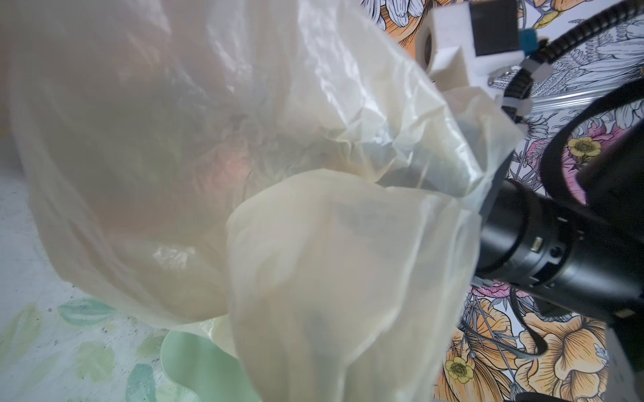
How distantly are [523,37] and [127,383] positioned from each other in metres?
0.39

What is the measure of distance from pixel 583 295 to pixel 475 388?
29.21 inches

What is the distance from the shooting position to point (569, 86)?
64.8 cm

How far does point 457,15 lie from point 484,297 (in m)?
0.79

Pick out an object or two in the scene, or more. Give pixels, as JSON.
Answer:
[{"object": "bag", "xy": [314, 244]}]

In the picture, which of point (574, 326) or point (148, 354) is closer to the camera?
point (148, 354)

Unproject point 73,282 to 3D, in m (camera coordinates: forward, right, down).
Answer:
(0.163, -0.174, 0.060)

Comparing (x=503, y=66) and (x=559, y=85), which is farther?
(x=559, y=85)

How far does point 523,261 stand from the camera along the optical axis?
123 mm

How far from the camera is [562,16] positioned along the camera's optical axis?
1.599 ft

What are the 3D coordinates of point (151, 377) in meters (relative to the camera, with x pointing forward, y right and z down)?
(0.220, -0.158, 0.168)

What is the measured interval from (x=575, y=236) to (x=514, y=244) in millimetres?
31

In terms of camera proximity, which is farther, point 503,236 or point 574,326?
point 574,326

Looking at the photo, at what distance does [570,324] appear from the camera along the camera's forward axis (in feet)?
1.87

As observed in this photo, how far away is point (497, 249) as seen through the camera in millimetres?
124

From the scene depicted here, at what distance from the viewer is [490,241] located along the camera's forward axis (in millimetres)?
123

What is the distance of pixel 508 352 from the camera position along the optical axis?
61.3cm

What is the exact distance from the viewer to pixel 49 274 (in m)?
0.17
